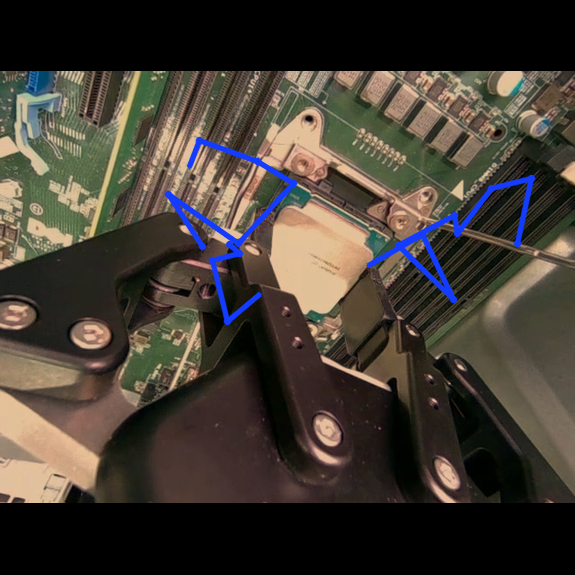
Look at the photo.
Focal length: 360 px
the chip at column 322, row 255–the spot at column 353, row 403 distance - 3.1 inches
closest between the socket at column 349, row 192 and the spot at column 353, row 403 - the spot at column 353, row 403
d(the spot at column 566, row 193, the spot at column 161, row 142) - 6.2 inches
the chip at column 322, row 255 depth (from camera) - 5.9 inches
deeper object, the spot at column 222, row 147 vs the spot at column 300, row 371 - the spot at column 222, row 147
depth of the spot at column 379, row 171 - 5.4 inches
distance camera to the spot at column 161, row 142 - 5.2 inches
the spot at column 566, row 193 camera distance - 5.5 inches
